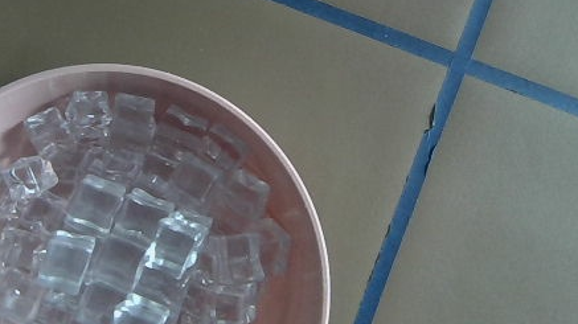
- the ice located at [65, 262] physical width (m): 0.023
